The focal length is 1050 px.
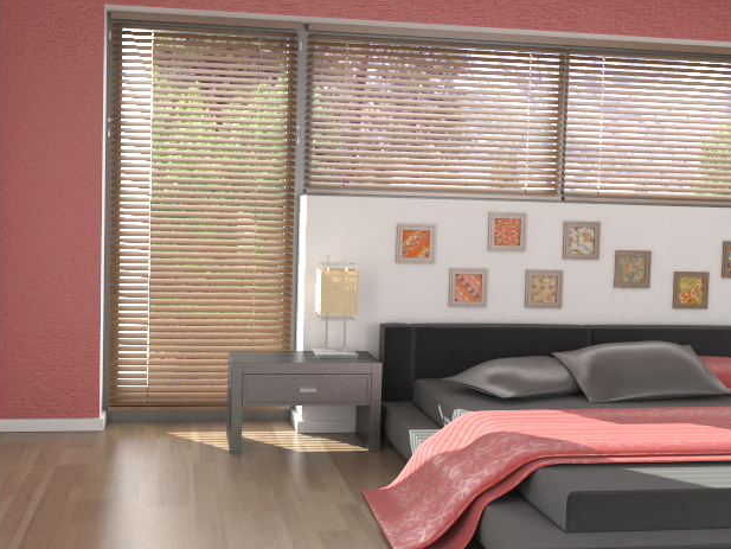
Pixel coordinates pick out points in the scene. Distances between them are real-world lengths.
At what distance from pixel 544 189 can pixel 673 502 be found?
113 inches

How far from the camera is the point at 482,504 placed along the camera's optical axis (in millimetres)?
3427

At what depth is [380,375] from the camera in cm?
493

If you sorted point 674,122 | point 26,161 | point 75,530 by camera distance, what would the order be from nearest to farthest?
1. point 75,530
2. point 26,161
3. point 674,122

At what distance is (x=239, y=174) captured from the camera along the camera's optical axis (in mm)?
5476

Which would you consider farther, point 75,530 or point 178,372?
point 178,372

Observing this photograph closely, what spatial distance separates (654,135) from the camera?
5.92m

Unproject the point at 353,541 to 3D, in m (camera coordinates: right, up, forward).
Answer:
(-0.04, -0.92, 3.61)

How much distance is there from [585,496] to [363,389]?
1891mm

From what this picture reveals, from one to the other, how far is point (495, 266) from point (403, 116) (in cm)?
94

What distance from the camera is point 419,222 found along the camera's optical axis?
17.6 feet

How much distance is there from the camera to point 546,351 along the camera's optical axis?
17.5 feet

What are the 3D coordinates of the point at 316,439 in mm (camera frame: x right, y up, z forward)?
(-240, -813, 5189)

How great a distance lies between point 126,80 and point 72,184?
62 cm

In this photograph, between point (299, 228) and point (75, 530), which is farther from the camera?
point (299, 228)

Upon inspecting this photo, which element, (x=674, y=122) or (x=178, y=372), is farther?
(x=674, y=122)

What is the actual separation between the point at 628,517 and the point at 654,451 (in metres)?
0.45

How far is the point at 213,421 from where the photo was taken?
555 centimetres

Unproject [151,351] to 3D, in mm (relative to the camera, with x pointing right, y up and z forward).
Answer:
(-1109, -398, 5436)

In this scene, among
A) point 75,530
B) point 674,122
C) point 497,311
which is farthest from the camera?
point 674,122

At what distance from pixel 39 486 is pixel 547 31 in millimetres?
3381

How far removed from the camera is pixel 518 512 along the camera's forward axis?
335 cm

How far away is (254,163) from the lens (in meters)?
5.48
